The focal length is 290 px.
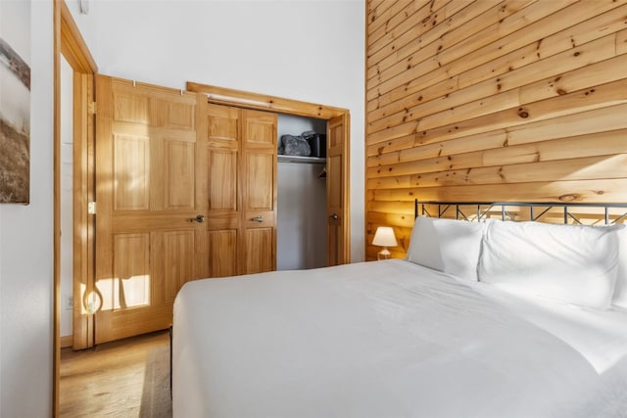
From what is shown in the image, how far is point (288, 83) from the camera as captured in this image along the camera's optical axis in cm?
316

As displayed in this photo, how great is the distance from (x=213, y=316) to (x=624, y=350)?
1.49 m

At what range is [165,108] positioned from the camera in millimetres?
2531

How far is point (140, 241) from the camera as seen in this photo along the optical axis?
2.45 metres

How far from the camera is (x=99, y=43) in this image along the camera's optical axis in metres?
2.38

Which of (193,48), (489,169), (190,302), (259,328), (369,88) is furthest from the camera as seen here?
(369,88)

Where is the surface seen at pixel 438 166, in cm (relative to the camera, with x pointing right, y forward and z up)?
(112, 258, 38)

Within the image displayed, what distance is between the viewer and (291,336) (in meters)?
1.04

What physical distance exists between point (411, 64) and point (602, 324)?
8.44ft

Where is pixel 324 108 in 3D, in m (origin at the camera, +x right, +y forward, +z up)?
(0.13, 3.36, 1.18)

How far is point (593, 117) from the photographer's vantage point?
1.63 metres

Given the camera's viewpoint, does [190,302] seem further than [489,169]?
No

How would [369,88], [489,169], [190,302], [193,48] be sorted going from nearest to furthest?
1. [190,302]
2. [489,169]
3. [193,48]
4. [369,88]

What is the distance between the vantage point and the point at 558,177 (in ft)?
5.86

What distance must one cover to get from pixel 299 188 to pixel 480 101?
102 inches

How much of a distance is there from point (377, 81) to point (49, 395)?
3711 millimetres

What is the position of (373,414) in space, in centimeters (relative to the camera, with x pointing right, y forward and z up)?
(14, 67, -48)

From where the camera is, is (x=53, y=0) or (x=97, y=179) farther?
(x=97, y=179)

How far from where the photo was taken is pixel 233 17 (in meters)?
2.89

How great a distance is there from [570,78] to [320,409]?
2212mm

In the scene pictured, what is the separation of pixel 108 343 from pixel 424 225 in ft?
8.87

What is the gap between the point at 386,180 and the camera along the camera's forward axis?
322 centimetres

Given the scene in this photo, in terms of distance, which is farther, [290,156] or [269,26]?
[290,156]
